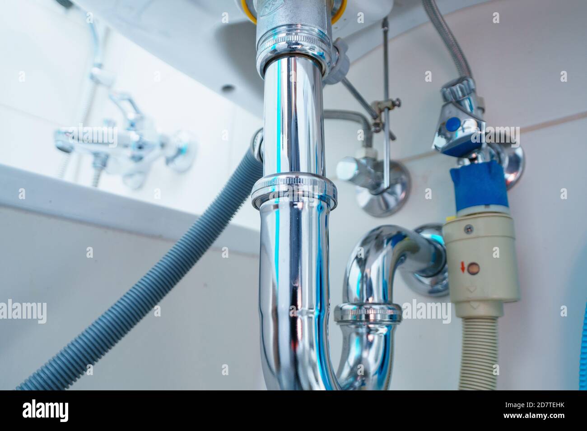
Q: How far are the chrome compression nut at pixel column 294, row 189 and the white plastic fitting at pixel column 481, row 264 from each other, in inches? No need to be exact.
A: Approx. 7 in.
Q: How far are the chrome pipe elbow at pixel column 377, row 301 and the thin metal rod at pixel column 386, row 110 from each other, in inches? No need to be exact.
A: Approx. 7 in.
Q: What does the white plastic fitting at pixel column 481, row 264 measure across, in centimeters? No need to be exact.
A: Approx. 5 cm.
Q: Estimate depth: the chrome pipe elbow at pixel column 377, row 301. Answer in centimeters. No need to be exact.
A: Approx. 43 cm.
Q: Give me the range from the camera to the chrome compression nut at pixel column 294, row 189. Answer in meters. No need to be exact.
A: Approx. 0.35 m.
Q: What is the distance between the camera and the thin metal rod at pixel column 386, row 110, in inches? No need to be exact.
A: Approx. 21 in.
